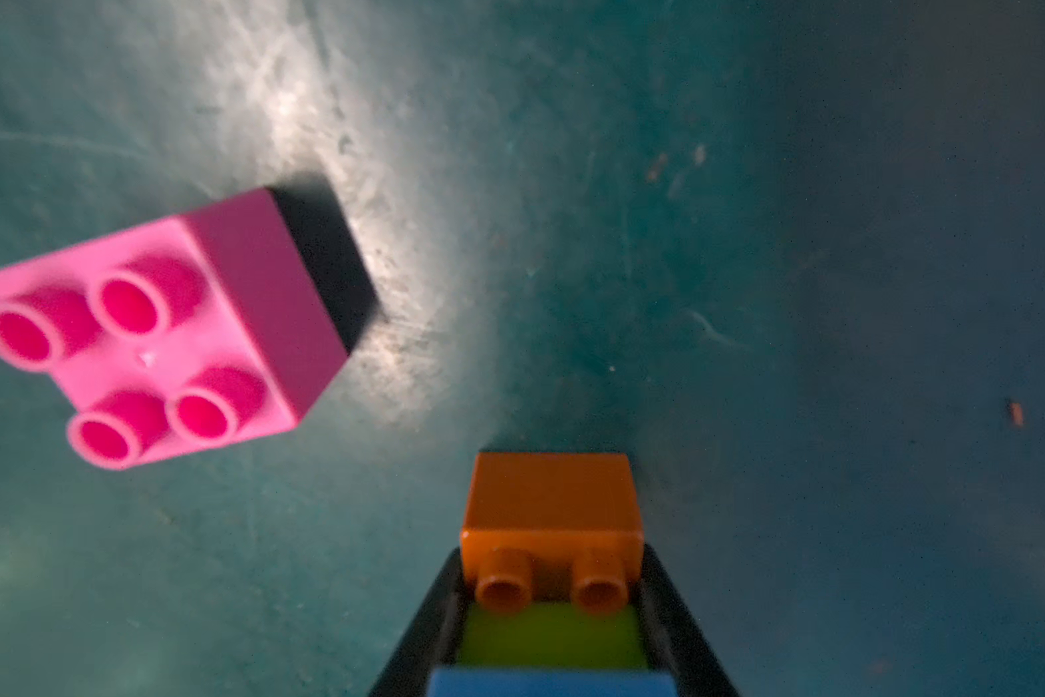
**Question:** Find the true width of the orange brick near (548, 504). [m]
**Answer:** 0.030 metres

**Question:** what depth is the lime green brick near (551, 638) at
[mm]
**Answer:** 71 millimetres

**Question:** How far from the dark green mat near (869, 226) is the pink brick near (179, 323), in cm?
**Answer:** 10.5 centimetres

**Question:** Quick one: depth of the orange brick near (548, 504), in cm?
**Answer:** 7.9 centimetres

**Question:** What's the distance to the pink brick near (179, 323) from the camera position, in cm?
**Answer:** 5.9 centimetres

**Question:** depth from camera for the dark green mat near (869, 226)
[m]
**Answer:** 0.074 metres

